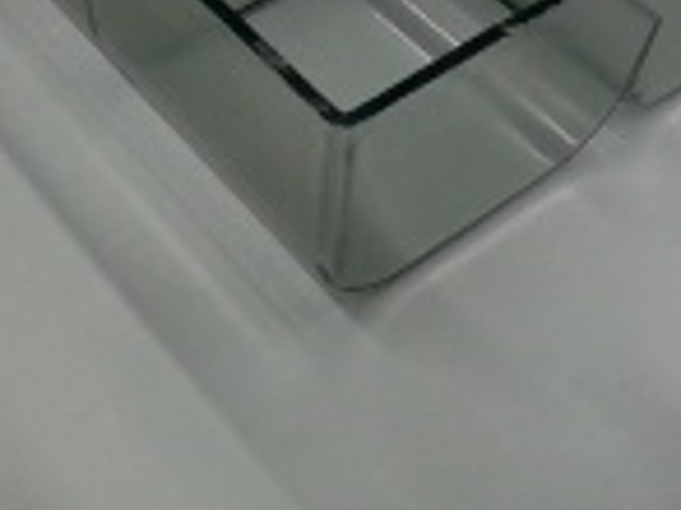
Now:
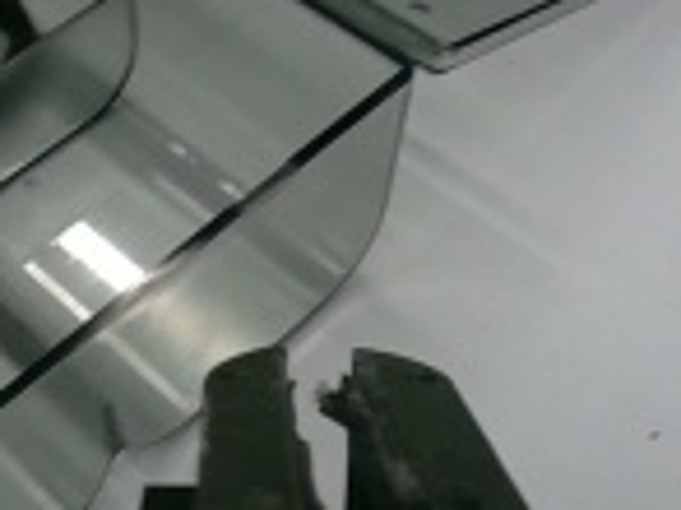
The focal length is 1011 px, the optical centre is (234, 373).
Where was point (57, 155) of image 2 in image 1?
out of view
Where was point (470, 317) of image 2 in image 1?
out of view
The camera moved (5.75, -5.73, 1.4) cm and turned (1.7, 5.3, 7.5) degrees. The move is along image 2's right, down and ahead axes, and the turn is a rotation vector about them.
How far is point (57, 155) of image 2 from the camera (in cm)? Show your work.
Same point in image 1: out of view, so can't triangulate
Depth: about 19.1 cm
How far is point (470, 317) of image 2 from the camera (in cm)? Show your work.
Same point in image 1: out of view, so can't triangulate
Depth: about 17.3 cm
